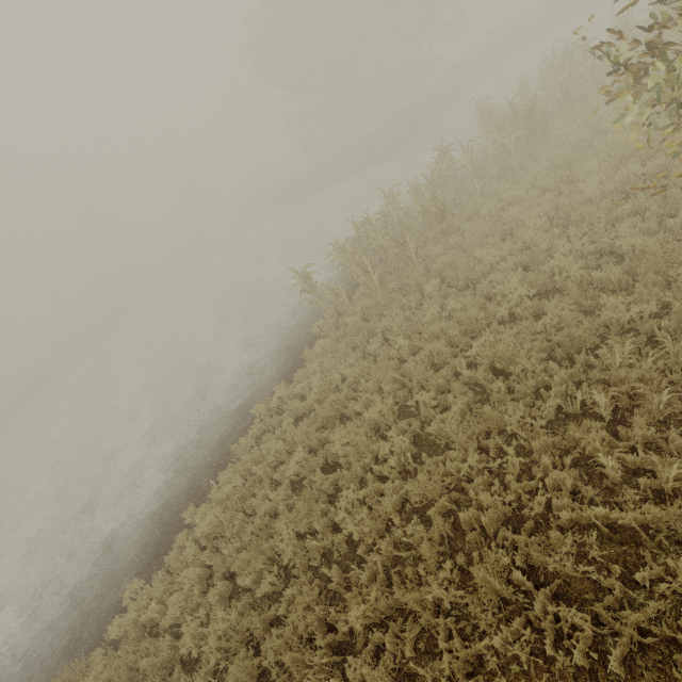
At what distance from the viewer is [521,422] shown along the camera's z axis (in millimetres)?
5262

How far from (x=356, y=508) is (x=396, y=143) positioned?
27114 millimetres

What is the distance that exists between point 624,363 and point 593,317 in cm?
136

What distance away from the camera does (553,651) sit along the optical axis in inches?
142

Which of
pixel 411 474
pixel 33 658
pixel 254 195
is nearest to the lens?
pixel 411 474

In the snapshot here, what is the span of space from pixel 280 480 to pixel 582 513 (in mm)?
5529

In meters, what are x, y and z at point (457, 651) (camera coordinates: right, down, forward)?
(1.38, 3.68, 4.04)

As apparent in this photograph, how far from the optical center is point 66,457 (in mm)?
17031

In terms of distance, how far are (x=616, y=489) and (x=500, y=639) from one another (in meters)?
2.34

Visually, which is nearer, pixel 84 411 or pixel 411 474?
pixel 411 474

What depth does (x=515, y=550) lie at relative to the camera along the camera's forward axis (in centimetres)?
448

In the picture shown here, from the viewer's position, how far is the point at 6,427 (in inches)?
1187

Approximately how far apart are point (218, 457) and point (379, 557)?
6044 mm

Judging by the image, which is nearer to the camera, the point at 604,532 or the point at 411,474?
the point at 604,532

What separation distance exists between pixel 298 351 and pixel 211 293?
16.0 m

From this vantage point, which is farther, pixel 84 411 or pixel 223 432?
pixel 84 411

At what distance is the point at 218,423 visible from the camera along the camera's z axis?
11.0m

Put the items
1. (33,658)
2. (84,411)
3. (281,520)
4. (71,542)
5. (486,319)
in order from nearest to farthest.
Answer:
1. (281,520)
2. (486,319)
3. (33,658)
4. (71,542)
5. (84,411)

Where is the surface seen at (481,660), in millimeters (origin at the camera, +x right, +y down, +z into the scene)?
(1616, 3680, 3932)
